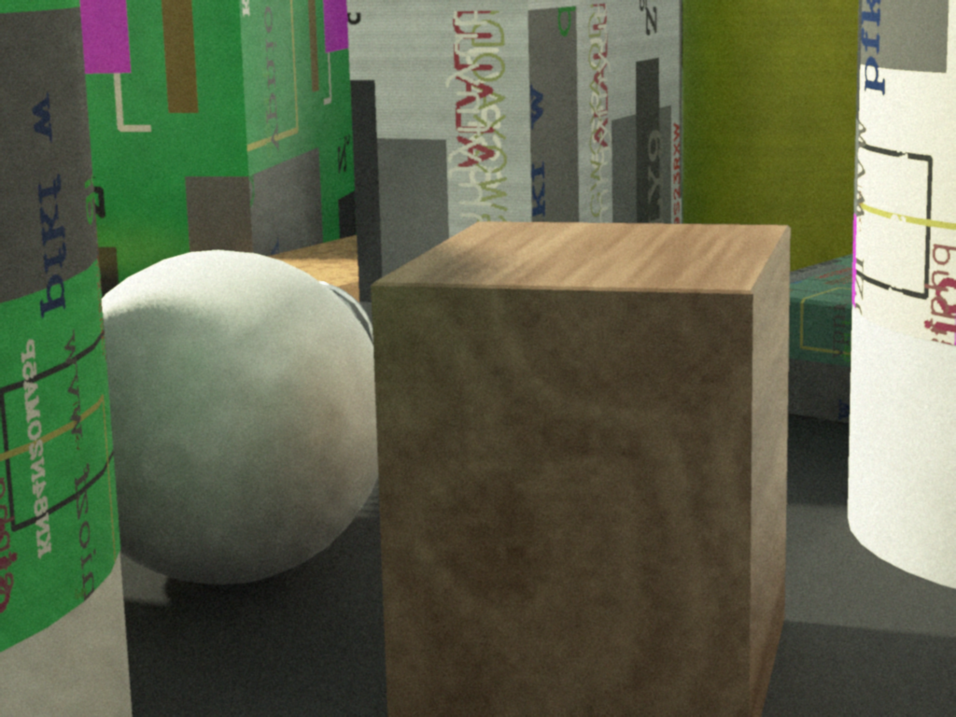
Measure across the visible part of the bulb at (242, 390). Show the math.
Actual size ≈ 5.3 cm
Edges: (232, 252), (256, 580)
Size in pixels = √((256 - 232)² + (580 - 252)²) = 329 px
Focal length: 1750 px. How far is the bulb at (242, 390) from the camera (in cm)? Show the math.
Depth = focal length · actual size / size in pixels = 1750 · 5.3 / 329 = 28.2 cm
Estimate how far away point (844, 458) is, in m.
0.357
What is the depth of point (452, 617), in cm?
22.7
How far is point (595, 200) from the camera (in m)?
0.359
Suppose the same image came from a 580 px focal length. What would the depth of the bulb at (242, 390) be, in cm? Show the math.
Depth = focal length · actual size / size in pixels = 580 · 5.3 / 329 = 9.3 cm
